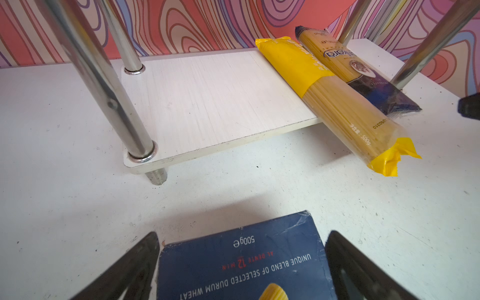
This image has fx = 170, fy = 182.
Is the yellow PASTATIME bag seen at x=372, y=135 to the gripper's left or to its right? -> right
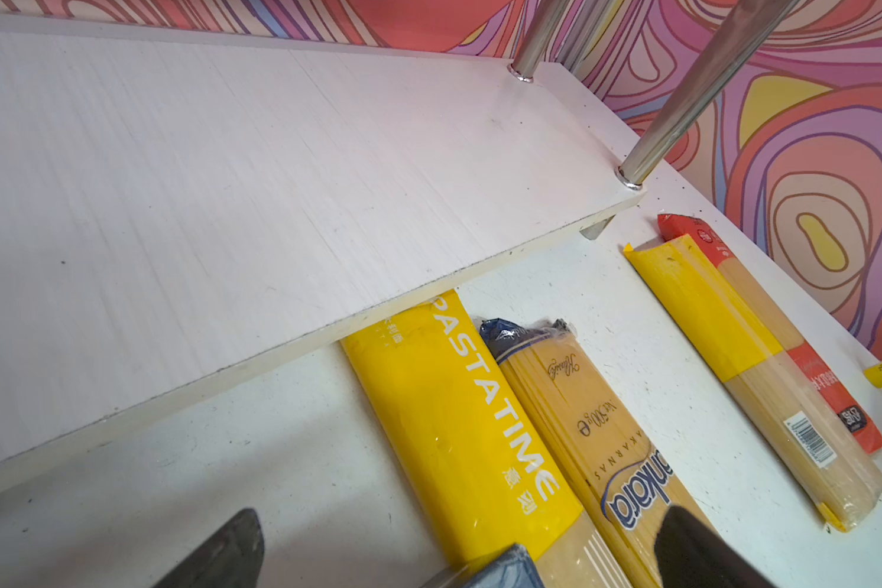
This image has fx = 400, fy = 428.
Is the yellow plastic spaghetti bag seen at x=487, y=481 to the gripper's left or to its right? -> right
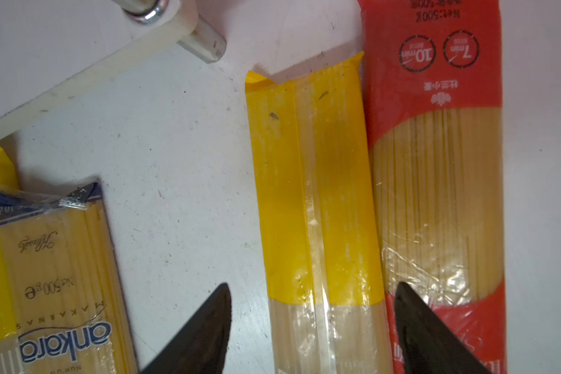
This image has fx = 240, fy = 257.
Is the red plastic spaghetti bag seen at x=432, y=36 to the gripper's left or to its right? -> right
